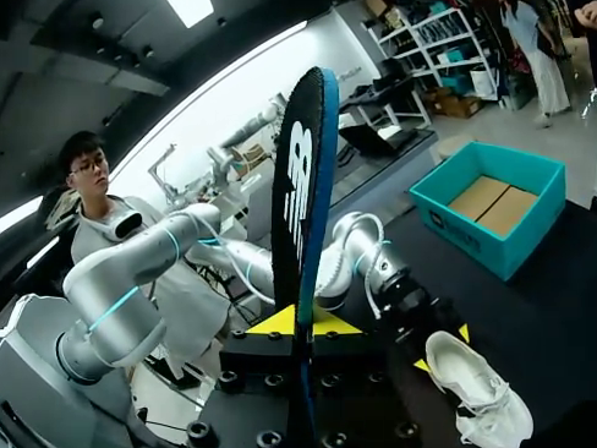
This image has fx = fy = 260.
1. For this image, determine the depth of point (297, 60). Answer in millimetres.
4019 millimetres.
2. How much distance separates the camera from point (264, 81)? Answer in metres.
4.094 metres.
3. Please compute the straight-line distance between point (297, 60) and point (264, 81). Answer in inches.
28.8 inches.
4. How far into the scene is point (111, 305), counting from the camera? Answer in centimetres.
29.4 centimetres.
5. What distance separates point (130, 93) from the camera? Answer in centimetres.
362.5 centimetres.
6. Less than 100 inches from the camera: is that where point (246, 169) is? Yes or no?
No.
